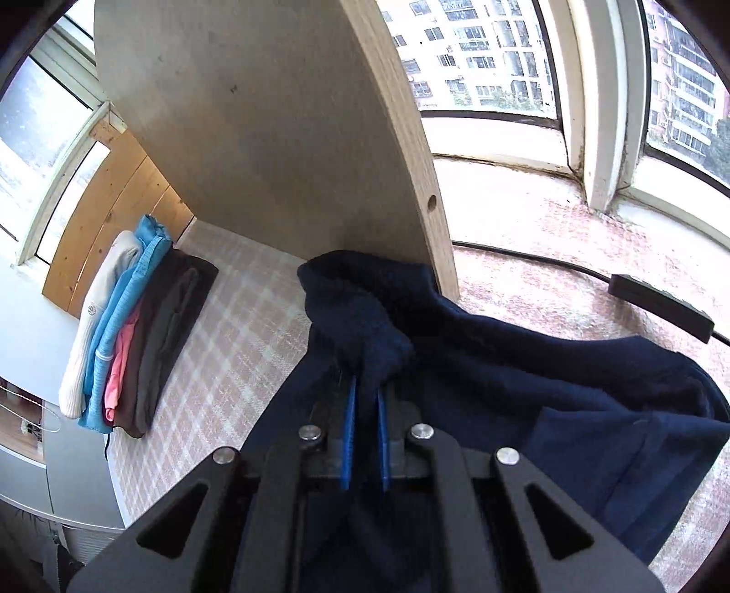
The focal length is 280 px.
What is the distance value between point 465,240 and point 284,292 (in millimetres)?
153

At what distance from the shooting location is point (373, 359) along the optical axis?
0.378 ft

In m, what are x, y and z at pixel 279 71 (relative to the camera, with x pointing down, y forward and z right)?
(-0.093, 0.079, -0.034)

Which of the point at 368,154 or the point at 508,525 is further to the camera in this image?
the point at 368,154

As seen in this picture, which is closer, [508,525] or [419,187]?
[508,525]

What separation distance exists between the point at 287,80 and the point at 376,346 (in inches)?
4.71

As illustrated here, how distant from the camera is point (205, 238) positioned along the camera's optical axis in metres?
0.405

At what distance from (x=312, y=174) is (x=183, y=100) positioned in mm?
130

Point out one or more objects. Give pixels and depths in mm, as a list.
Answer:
- upright wooden board (274,137): 117 mm
- garment (570,392): 96 mm

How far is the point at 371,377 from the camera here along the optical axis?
0.110m

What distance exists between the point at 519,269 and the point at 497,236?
28 millimetres

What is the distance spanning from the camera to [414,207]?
0.105 metres

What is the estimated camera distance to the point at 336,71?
0.069 metres

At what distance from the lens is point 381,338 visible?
0.128 m

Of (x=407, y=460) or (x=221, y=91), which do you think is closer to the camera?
(x=407, y=460)

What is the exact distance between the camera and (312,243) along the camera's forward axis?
7.81 inches

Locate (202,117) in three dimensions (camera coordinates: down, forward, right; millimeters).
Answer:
(-126, 133, -108)

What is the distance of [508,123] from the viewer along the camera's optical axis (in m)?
0.166
